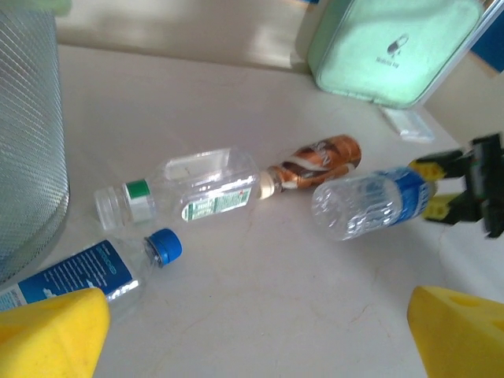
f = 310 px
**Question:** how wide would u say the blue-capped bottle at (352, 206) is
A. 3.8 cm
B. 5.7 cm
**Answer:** B

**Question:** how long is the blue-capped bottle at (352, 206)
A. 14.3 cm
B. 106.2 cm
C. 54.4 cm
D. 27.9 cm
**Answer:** A

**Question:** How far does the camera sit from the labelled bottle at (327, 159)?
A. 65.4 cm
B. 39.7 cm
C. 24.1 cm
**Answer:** B

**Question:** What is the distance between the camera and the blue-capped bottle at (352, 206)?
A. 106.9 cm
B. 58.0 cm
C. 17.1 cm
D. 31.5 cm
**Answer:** D

